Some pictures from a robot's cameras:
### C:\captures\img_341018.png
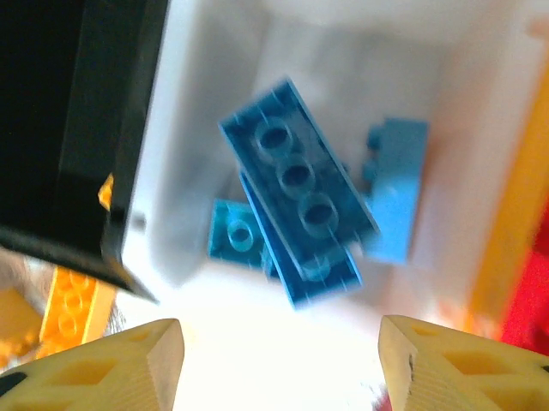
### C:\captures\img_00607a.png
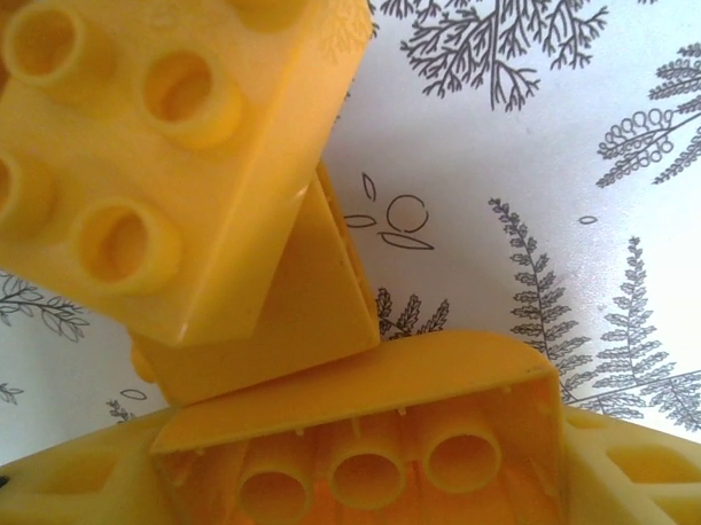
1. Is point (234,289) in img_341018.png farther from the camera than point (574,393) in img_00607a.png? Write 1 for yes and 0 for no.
1
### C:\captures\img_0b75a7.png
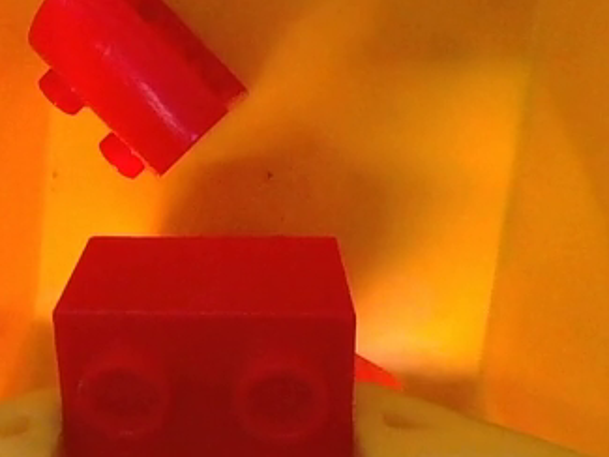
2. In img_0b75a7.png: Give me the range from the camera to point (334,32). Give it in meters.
0.148
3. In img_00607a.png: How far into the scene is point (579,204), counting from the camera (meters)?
0.080
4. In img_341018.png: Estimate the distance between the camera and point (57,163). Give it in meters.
0.221
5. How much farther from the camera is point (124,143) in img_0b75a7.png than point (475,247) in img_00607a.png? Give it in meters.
0.037
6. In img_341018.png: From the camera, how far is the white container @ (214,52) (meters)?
0.140
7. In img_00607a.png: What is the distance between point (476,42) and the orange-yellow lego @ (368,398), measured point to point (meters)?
0.059
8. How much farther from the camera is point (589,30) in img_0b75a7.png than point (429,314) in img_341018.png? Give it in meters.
0.022
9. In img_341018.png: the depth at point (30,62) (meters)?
0.193
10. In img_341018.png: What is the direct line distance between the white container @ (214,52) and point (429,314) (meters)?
0.129
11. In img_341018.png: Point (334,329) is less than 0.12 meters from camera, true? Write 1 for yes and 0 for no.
0
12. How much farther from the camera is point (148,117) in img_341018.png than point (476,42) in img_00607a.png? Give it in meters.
0.050
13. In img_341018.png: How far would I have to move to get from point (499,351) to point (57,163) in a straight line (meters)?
0.252
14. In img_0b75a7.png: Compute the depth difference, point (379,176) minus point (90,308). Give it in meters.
0.080
